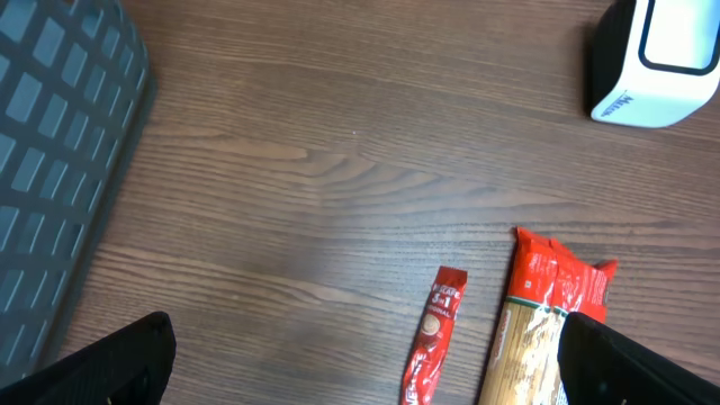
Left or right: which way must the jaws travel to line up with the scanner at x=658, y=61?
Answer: right
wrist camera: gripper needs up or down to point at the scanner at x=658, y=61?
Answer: up
